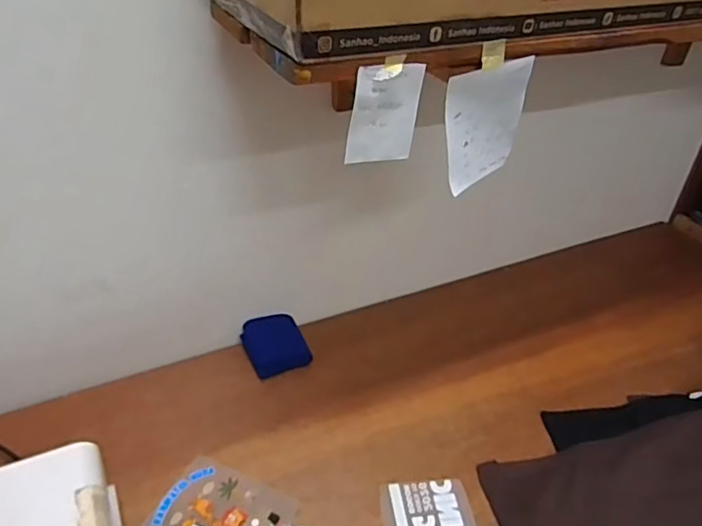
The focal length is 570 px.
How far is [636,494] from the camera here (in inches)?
34.47

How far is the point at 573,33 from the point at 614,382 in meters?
0.738

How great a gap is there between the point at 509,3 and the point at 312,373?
0.739m

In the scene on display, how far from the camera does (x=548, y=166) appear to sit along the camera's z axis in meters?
1.516

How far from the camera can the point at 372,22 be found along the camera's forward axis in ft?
1.681

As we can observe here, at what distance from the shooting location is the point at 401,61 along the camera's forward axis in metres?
0.553

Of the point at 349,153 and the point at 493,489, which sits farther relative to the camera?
the point at 493,489

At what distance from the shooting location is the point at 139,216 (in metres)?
0.906

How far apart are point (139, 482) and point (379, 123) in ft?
2.245

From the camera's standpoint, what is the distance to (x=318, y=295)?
3.822 ft

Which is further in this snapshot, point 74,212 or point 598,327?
point 598,327

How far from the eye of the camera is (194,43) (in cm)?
79.2

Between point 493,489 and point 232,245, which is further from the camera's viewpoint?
point 232,245

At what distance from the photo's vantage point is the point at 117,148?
812 millimetres

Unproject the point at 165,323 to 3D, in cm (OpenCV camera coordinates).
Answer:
(-33.9, 10.8, 103.8)

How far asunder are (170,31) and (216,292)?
0.481 metres

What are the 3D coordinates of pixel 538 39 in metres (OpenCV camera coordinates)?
(0.208, -0.249, 0.616)

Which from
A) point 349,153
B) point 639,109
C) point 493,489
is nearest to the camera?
point 349,153

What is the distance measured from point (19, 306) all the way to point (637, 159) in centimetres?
146.8

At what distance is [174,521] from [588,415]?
0.694m

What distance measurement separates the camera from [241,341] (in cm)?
112.3

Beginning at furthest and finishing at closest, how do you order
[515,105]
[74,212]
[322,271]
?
[322,271]
[74,212]
[515,105]

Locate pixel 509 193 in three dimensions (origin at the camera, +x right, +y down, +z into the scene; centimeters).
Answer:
(43.2, -19.3, 153.9)
